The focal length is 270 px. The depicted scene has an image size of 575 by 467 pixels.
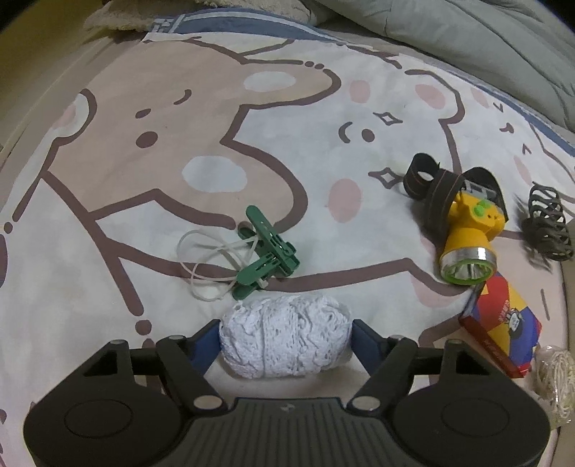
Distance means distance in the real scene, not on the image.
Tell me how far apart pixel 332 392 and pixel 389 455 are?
12.8 cm

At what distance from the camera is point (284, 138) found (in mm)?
247

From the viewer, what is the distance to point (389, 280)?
19.0 centimetres

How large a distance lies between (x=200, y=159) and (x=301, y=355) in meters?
0.196

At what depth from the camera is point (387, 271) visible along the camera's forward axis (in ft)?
0.633

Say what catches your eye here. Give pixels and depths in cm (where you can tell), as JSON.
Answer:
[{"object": "knobbly white lace roll", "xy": [286, 340]}, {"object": "printed bedsheet", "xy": [216, 126], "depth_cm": 25.0}]

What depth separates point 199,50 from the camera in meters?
0.293

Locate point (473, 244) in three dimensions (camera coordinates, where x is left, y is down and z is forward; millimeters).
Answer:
(-142, -14, 168)

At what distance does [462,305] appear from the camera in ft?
0.607

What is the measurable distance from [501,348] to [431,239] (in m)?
0.113

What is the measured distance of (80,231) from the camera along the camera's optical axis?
184 millimetres

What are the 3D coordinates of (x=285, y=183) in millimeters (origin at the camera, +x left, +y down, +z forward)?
(1, -68, 225)

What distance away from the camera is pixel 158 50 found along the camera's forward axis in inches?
11.19

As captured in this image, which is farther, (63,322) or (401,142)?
(401,142)

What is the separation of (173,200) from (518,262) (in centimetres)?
34.2

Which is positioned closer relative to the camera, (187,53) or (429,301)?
(429,301)

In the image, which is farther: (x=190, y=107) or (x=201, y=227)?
(x=190, y=107)

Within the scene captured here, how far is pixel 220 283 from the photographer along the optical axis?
18.3cm
